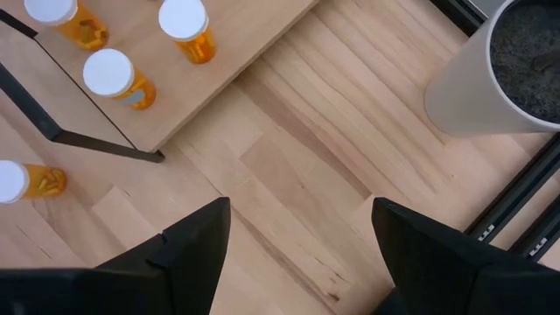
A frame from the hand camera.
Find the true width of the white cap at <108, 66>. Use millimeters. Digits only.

44

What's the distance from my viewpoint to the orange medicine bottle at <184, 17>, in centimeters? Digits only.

27.0

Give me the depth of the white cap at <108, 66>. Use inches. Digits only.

10.4

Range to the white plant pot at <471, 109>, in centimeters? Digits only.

28.6

